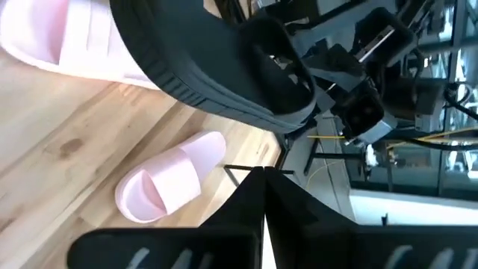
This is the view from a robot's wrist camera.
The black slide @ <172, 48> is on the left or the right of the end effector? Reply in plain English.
To reach the black slide @ <172, 48>, the hand has to go left.
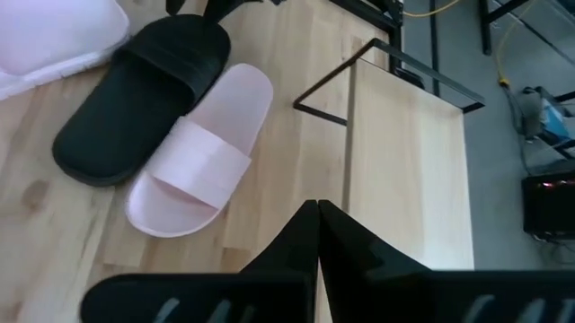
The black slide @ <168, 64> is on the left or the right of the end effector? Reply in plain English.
To reach the black slide @ <168, 64>, the hand has to go left.
